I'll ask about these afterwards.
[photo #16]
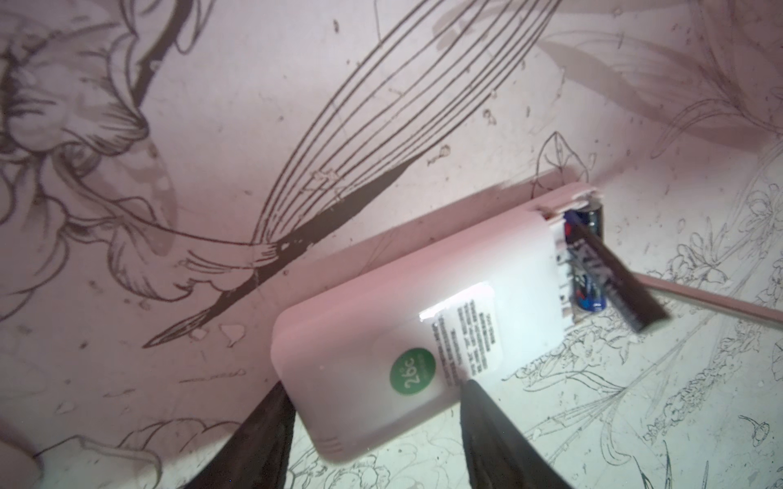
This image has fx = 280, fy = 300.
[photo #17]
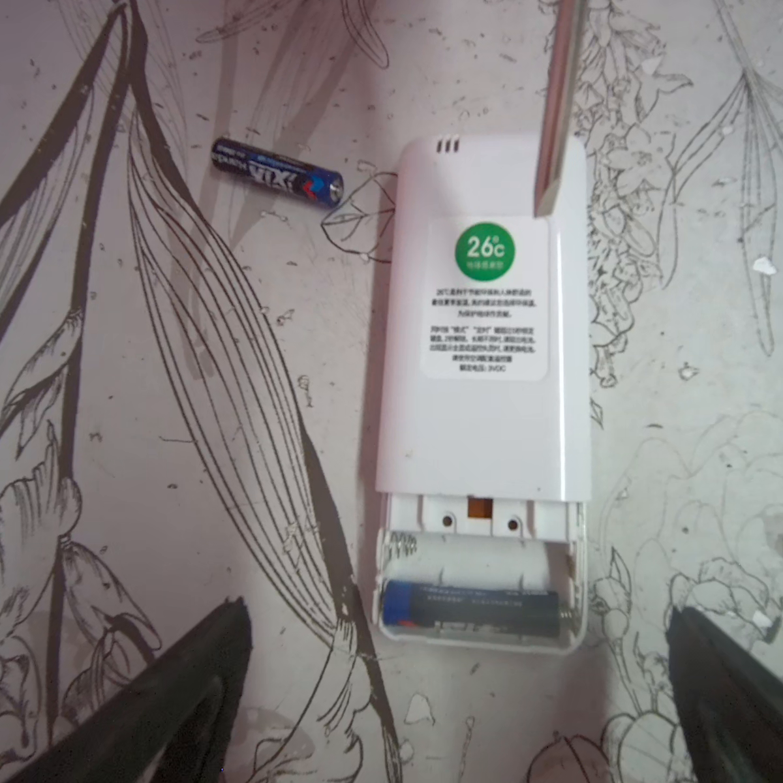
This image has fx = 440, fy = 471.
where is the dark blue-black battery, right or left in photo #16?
right
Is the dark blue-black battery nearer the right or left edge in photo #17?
left
